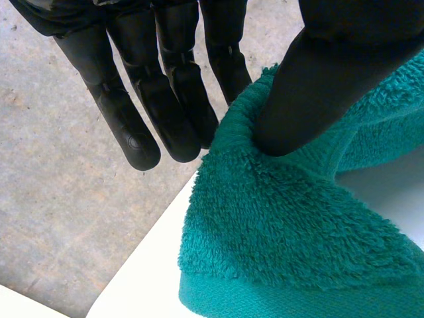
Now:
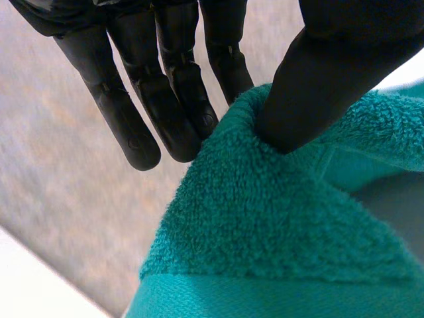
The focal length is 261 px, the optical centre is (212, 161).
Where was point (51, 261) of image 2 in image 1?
out of view
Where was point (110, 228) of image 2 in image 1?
[58, 226]
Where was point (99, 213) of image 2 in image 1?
[41, 211]
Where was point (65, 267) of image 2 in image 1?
[11, 276]
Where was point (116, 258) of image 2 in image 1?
[70, 256]
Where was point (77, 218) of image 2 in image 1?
[16, 220]
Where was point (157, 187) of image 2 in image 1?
[103, 174]
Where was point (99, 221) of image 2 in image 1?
[42, 220]
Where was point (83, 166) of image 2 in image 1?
[12, 162]
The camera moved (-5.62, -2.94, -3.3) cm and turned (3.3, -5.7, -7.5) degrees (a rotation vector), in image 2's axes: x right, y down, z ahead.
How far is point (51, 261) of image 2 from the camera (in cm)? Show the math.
In image 1: out of view, so can't triangulate
Depth ~ 60.5 cm
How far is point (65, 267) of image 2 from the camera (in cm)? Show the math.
In image 1: (11, 276)
Lens distortion: small
Without the rotation = (11, 276) rotated by (-3.3, 5.7, 7.5) degrees = (32, 261)
Shift in x = 32 - 65 = -33 px
Pixels from centre = 32 - 212 = -180 px
Depth = (focal length * move right - pixels from centre * move ahead) / shift = (261 * (-5.62) - (-180) * (-3.3)) / (-33) = (-1466.82 - 594) / (-33) = -2060.82 / (-33) = 62.4 cm
